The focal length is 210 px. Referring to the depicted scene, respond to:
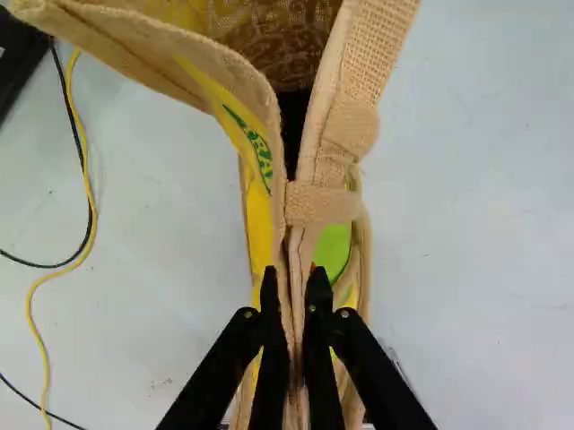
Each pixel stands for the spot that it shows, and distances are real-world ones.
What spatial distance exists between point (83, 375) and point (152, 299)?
51.6 cm

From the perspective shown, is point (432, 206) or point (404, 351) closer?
point (432, 206)

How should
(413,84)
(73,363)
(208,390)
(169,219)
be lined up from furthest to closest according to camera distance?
(73,363)
(169,219)
(413,84)
(208,390)

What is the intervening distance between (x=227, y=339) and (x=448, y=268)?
0.833m

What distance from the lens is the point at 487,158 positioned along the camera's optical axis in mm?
649

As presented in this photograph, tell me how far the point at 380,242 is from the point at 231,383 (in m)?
0.685

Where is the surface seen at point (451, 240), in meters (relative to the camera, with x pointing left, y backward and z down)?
(-0.517, -0.704, 0.058)

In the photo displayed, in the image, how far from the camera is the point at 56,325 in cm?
80.5

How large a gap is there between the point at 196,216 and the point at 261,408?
70.4 centimetres

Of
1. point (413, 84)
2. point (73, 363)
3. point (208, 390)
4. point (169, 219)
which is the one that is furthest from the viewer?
point (73, 363)

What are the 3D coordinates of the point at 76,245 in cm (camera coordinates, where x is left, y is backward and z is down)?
(77.1, -73.7, 8.1)

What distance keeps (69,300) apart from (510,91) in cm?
164.6

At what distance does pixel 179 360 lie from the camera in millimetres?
821

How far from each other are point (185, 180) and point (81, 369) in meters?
0.926

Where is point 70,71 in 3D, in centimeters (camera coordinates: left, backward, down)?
(69.1, -62.3, -46.7)

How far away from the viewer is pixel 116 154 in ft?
2.204

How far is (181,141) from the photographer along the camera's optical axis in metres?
0.660

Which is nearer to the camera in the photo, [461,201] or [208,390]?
[208,390]

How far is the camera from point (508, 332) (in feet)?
2.504

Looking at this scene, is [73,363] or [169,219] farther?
[73,363]

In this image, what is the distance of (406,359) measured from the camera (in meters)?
0.797

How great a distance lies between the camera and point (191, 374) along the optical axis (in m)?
0.833

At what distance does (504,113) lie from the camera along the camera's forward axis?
0.621 meters
